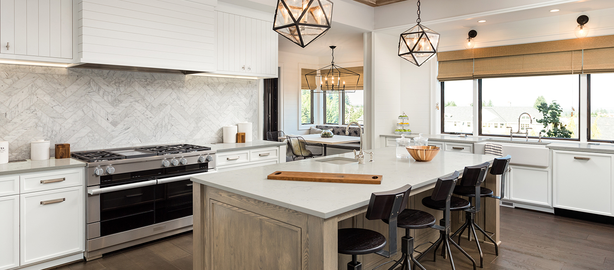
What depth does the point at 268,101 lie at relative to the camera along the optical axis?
8.79 m

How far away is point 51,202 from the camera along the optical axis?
9.90 ft

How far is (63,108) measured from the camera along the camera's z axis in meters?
3.63

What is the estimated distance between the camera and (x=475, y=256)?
11.0ft

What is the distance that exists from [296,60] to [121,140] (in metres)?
5.85

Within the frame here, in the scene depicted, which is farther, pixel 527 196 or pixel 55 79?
pixel 527 196

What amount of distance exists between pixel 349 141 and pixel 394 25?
217cm

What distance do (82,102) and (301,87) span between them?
614cm

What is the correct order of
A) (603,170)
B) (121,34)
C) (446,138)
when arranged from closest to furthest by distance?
(121,34) → (603,170) → (446,138)

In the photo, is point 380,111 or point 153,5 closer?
point 153,5

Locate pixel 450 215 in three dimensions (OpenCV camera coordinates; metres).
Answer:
(1.53, 0.86, 3.92)

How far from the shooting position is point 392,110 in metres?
6.56

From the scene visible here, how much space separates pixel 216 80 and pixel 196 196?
2540mm

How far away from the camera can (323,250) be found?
69.1 inches

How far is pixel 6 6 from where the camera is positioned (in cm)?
300

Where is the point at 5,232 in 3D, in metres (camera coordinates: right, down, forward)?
(-2.31, 0.75, 2.82)

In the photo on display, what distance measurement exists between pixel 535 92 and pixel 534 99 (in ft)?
0.32

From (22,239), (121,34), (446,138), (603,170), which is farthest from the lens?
(446,138)

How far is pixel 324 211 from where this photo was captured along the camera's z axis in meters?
1.74

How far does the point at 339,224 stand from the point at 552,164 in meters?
3.43

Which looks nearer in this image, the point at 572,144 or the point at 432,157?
the point at 432,157

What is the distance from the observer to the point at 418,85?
6.50 metres

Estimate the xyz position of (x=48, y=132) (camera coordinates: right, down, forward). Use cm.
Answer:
(-249, -2, 356)
